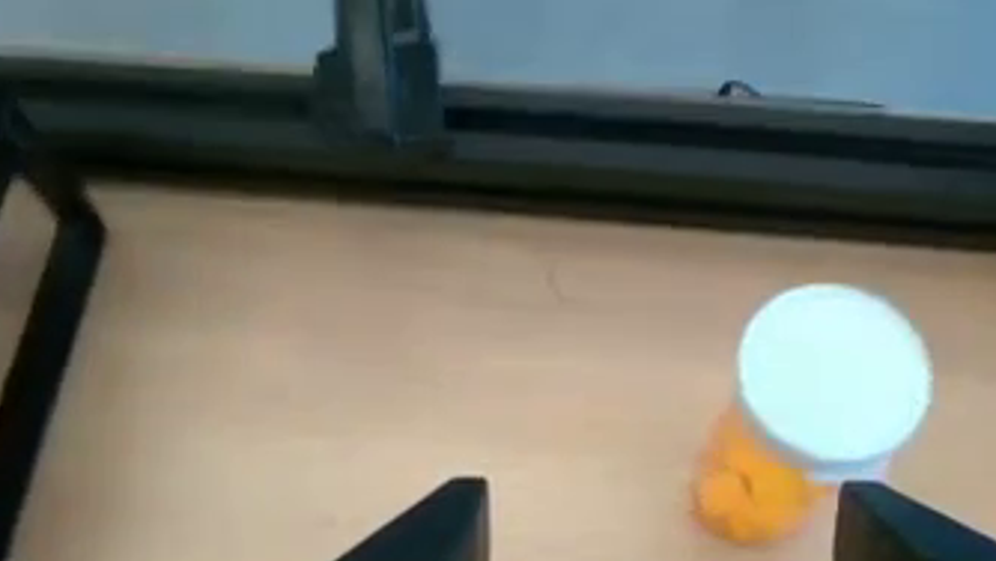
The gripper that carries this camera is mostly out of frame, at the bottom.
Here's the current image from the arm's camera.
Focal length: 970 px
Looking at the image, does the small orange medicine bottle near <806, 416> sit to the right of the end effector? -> Yes
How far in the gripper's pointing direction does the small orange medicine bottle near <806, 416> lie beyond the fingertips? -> 22 mm
